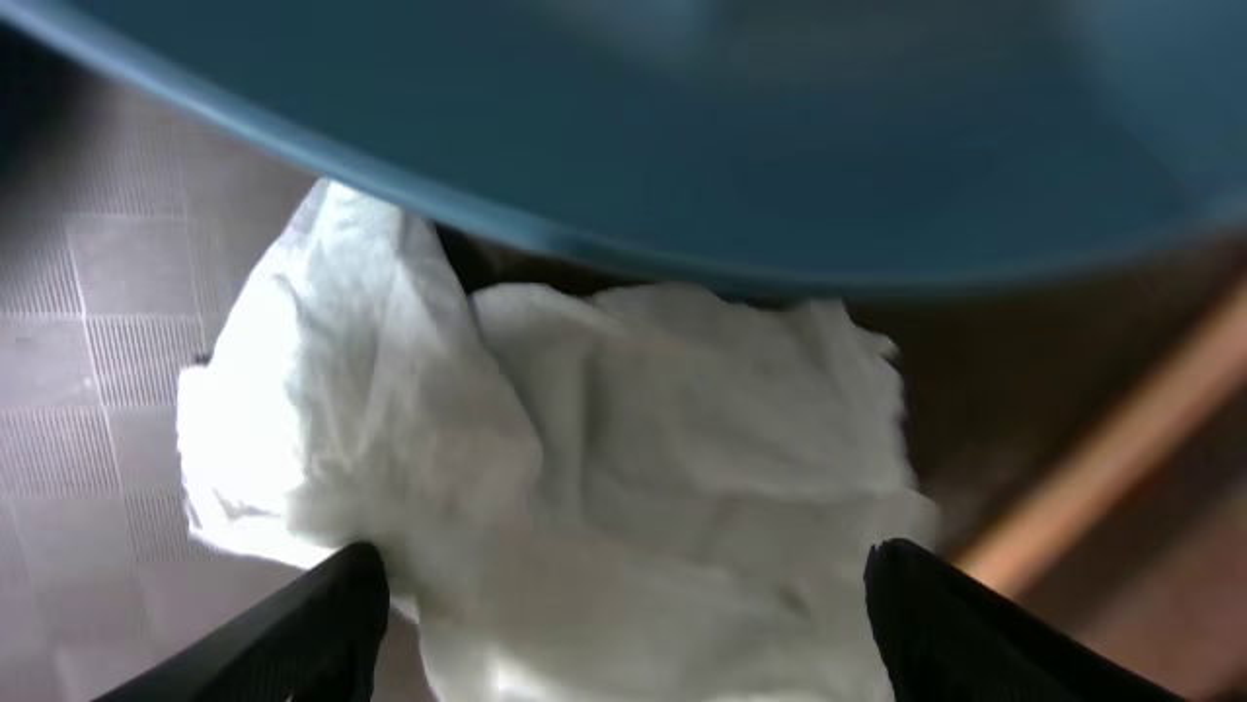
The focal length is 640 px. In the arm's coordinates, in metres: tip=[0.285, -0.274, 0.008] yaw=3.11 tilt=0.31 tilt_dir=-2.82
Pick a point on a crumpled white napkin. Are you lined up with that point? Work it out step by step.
Crumpled white napkin: at (585, 451)
Where the gripper would land: (620, 572)
Gap right in the image ≈ -0.004 m
Gap up in the image ≈ 0.018 m
Image right, in the arm's axes = (cos(yaw), sin(yaw)) = (cos(3.11), sin(3.11)) = (-1.000, 0.032)
Image up, in the arm's axes = (-sin(yaw), cos(yaw)) = (-0.032, -1.000)
Move = gap right · image right + gap up · image up = -0.004 · (-1.000, 0.032) + 0.018 · (-0.032, -1.000) = (0.003, -0.018) m
New position = tip + move = (0.285, -0.274) + (0.003, -0.018) = (0.288, -0.292) m
Distance to move = √(0.003² + (-0.018)²) = 0.018 m
Lined up (within 0.02 m)? 0.018 < 0.02, so yes
